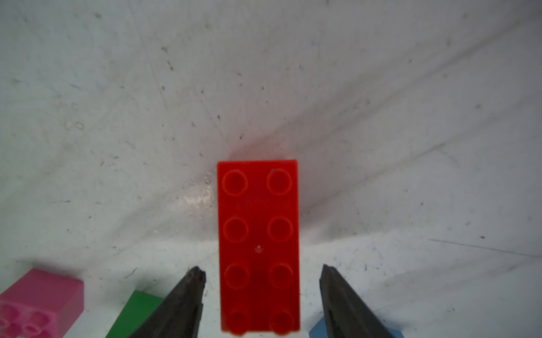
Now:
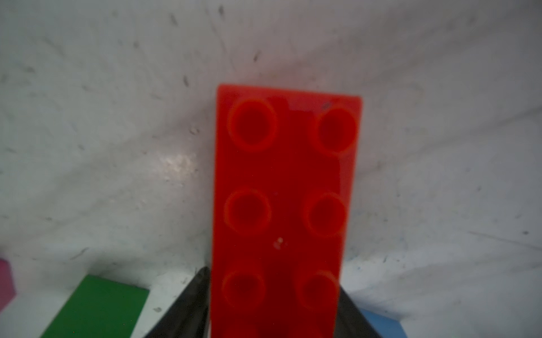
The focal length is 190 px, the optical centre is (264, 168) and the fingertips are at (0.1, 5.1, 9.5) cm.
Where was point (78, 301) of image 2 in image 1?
[127, 313]
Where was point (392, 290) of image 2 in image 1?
[382, 298]
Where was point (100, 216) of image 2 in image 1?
[147, 243]
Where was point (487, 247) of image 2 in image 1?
[455, 252]
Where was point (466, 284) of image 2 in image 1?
[451, 289]
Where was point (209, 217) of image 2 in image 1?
[217, 236]
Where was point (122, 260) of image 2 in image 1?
[160, 277]
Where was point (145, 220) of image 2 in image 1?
[177, 244]
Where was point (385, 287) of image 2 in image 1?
[375, 294]
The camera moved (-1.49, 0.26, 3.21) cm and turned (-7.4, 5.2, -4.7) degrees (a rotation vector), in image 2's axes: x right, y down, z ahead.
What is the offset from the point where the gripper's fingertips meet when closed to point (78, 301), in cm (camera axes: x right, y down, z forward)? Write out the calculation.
Match in image 1: (127, 313)
Lens distortion: small, but non-square pixels can throw off triangulation
Depth by eye ≈ 8.6 cm
Right of the camera ≈ -8.5 cm
Down from the camera ≈ 5.6 cm
Offset = (right, down, depth) - fingertips = (-8.5, 5.6, 8.6) - (0.1, 5.1, 9.5) = (-8.6, 0.5, -0.9) cm
Between the fingers? no
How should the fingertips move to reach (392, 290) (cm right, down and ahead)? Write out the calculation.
Match in image 1: (382, 298)
Lens distortion: small
With the camera's turn undone = (382, 298) rotated by (7.4, -5.2, 4.7) degrees = (343, 267)
Shift in x = 343 - 392 = -49 px
Pixels from centre = 343 - 264 = 79 px
Depth = (focal length * move right - pixels from centre * move ahead) / shift = (190 * (-1.49) - 79 * 3.21) / (-49) = (-283.1 - 253.59) / (-49) = -536.69 / (-49) = 11.0 cm
Right of the camera ≈ 7.4 cm
Down from the camera ≈ 6.6 cm
Offset = (right, down, depth) - fingertips = (7.4, 6.6, 11.0) - (0.1, 5.1, 9.5) = (7.3, 1.5, 1.5) cm
Between the fingers? no
